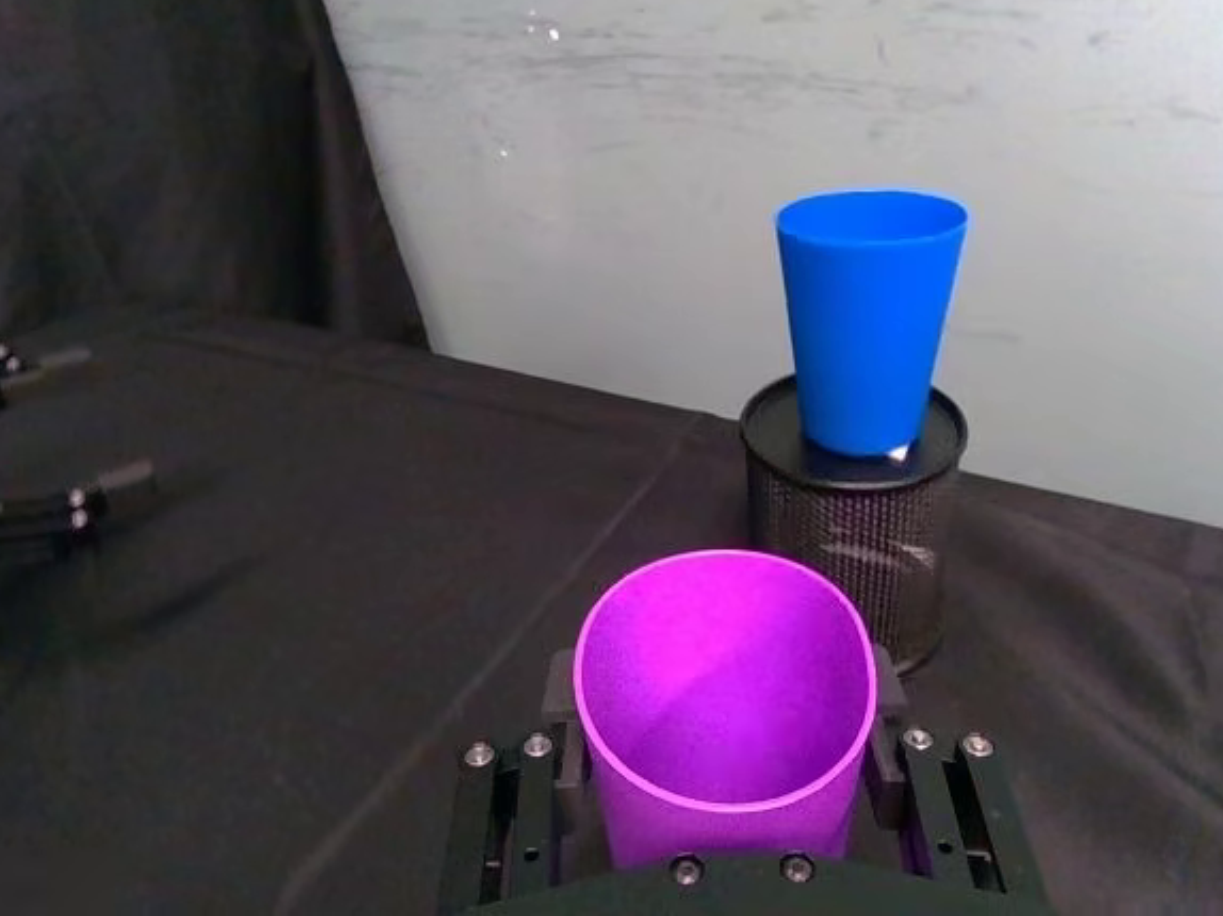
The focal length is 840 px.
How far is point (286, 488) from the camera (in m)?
0.48
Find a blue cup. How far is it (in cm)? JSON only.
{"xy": [870, 256], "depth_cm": 25.9}
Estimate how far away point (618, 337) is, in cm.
91.5
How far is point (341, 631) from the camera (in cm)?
37.9
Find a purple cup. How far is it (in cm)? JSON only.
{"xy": [725, 661], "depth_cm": 16.7}
